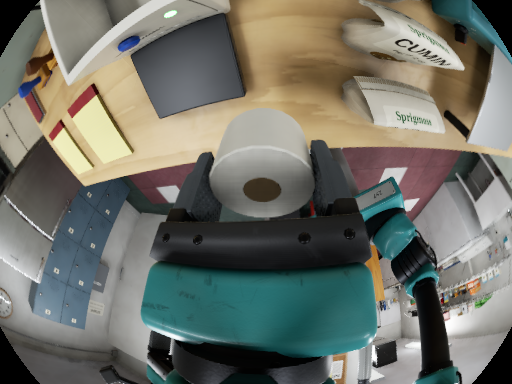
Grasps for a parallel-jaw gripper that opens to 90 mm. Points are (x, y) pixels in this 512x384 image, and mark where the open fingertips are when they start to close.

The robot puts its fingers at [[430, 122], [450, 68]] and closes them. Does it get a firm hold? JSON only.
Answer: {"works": false, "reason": "off_balance"}

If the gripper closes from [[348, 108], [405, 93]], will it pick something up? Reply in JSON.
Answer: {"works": false, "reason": "slips"}

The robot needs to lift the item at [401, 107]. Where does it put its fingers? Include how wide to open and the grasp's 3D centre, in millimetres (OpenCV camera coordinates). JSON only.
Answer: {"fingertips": [[408, 133], [415, 73]], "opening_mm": 71, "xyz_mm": [159, -88, 109]}

